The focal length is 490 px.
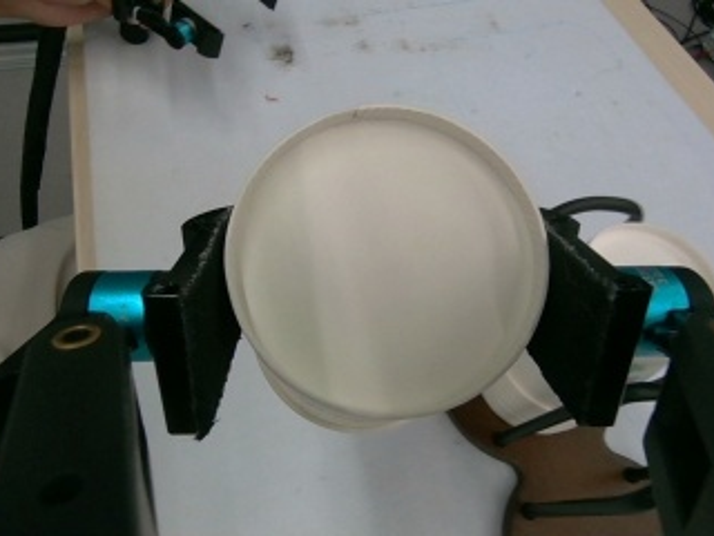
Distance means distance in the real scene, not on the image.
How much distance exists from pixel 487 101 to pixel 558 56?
100 millimetres

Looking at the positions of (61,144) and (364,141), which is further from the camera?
(61,144)

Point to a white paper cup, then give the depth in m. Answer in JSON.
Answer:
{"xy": [382, 262], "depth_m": 0.093}

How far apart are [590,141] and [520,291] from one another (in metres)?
0.372

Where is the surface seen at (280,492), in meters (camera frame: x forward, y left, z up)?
(0.263, 0.042, -0.123)

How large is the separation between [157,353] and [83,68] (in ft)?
1.382

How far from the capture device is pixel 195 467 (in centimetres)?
26.4

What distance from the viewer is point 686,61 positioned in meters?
0.500

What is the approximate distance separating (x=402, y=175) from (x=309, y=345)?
0.038 metres

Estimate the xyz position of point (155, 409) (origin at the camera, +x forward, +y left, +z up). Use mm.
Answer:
(276, 117, -82)

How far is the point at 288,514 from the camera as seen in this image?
0.258 meters

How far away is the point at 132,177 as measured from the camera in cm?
35.1

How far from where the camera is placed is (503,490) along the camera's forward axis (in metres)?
0.274

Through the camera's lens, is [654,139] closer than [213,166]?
No

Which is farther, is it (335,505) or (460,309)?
(335,505)

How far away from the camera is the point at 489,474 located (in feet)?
0.910

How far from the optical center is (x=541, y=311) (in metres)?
0.090

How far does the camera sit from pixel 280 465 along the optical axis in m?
0.269
